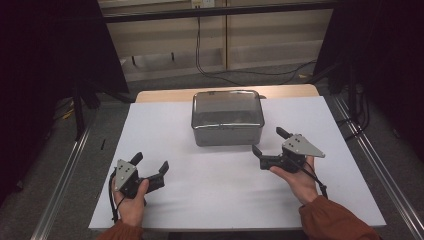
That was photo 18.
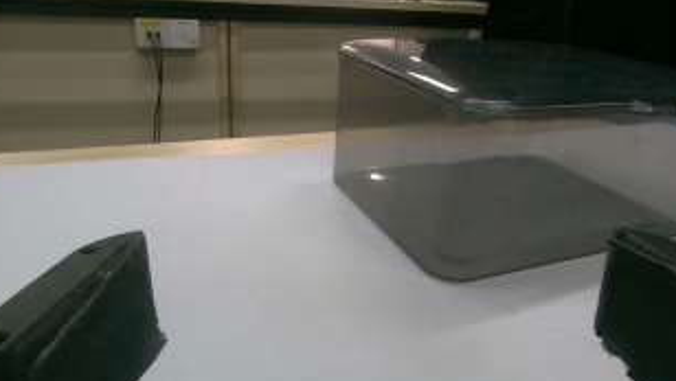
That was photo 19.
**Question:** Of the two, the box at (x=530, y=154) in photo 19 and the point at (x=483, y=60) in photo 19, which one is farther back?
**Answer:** The point at (x=483, y=60) in photo 19.

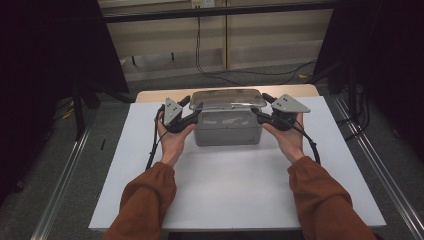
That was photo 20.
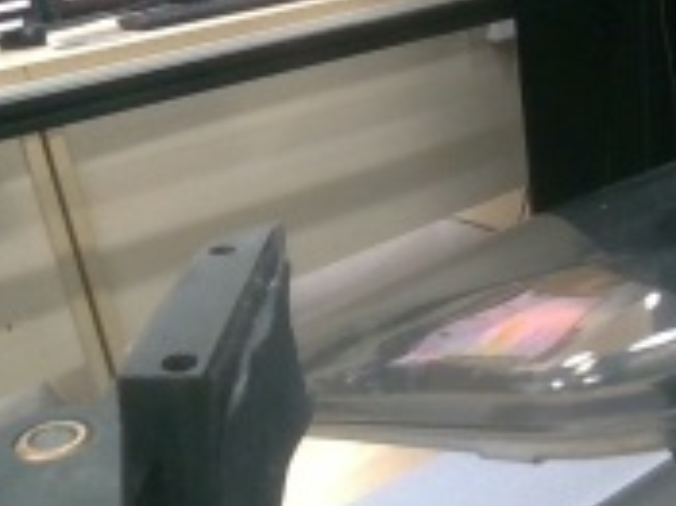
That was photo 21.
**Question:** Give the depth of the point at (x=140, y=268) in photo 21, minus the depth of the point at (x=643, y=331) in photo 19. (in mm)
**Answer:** 1359mm.

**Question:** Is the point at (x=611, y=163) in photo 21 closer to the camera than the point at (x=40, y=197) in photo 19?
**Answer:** No.

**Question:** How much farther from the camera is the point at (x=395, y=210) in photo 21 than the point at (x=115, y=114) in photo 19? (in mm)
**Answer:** 313mm.

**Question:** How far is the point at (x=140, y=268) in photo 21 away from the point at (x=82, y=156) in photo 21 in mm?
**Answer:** Approximately 214mm.

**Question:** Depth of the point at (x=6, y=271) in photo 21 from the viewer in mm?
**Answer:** Approximately 1304mm.

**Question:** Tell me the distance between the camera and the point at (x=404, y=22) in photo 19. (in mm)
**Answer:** Approximately 1490mm.

